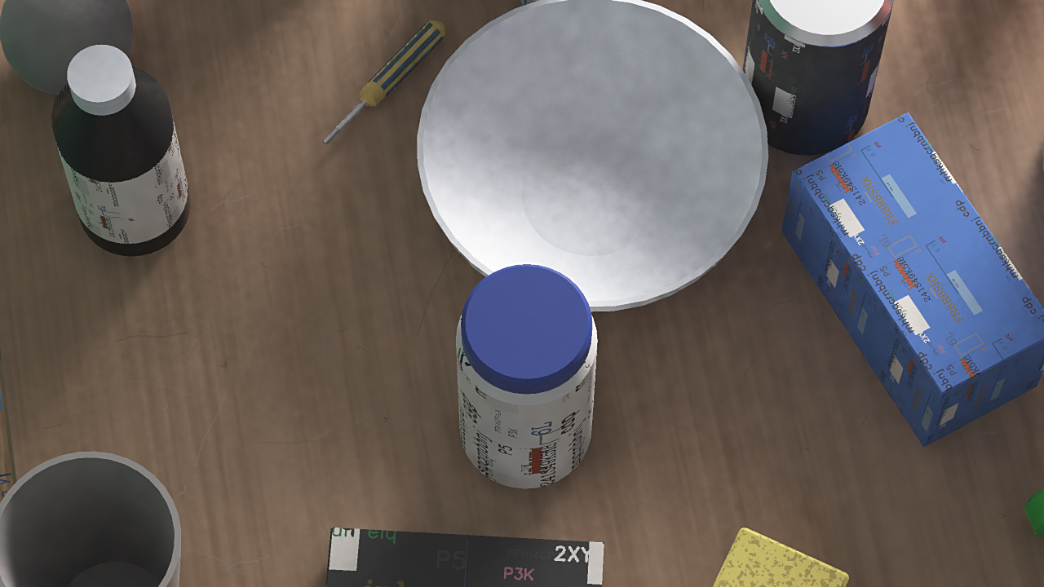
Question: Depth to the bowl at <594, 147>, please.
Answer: I'd say 152 centimetres.

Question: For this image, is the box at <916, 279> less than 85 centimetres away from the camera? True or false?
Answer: False

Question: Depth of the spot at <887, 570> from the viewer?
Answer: Roughly 143 centimetres.

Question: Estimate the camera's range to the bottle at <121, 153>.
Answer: Roughly 141 centimetres from the viewpoint.

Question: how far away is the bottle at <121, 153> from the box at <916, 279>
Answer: Best guess: 38 centimetres.

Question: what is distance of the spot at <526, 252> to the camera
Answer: Somewhere near 150 centimetres.

